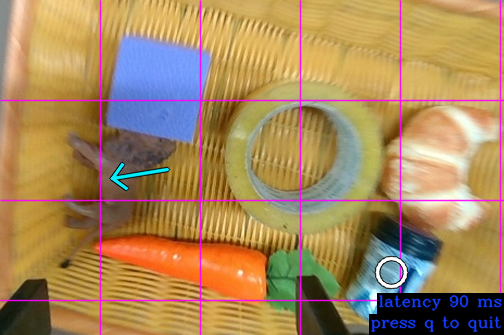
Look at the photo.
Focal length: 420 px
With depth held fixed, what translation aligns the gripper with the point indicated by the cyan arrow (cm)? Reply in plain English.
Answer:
5.6 cm to the left and 0.5 cm up in the gripper frame.
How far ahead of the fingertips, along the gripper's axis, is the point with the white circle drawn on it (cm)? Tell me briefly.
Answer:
14.3 cm forward.
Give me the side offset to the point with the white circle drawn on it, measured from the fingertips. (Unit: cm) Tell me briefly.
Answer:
Probably 15.5 cm to the right.
